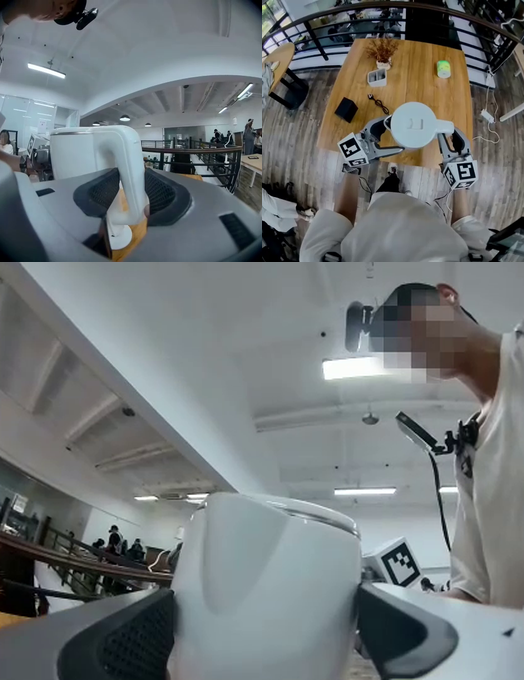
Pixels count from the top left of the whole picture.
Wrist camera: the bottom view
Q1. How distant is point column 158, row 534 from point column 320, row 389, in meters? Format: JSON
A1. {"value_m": 6.963}

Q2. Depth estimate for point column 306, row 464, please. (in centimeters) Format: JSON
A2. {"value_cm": 410.8}

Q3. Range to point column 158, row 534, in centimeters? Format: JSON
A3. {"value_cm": 634.2}

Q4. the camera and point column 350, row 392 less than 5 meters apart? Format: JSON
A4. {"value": true}

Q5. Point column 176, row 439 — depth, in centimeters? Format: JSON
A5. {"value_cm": 169.9}

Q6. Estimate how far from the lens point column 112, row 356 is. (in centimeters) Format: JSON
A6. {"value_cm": 103.1}

